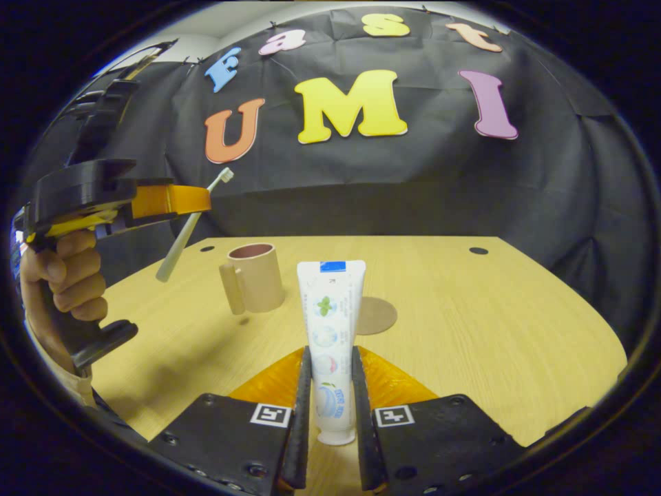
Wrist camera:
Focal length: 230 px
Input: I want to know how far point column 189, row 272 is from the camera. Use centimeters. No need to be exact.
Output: 49 cm or so.
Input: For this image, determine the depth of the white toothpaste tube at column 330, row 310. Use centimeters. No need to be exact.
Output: Depth: 11 cm.
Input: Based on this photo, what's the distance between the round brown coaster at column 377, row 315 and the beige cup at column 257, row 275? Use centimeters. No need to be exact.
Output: Looks like 19 cm.
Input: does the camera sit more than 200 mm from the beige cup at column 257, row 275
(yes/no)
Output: yes
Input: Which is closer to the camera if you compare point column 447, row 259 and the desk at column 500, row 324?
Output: The desk at column 500, row 324 is nearer the lens.
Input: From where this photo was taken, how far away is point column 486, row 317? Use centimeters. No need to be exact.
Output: The depth is 25 cm.
